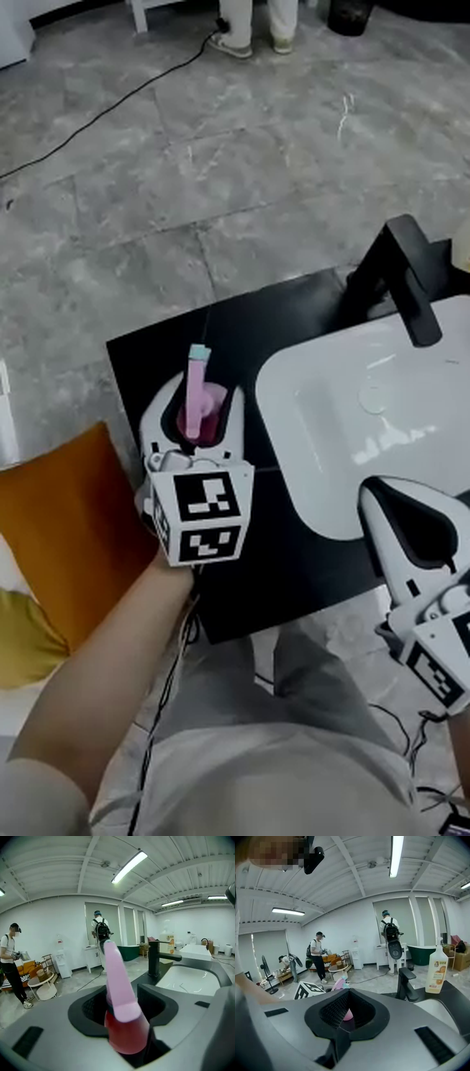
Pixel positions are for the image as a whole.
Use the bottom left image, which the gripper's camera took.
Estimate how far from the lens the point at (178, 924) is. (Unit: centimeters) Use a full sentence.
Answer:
Relative to the camera, the point at (178, 924) sits at a depth of 319.0 centimeters.
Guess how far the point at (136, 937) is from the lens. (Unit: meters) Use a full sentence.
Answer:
Along the camera's viewing axis, the point at (136, 937) is 3.584 meters out.
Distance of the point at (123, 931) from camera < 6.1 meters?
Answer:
Yes
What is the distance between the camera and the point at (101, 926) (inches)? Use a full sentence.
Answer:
Seen from the camera, the point at (101, 926) lies at a depth of 61.8 inches.
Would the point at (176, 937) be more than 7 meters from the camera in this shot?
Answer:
No
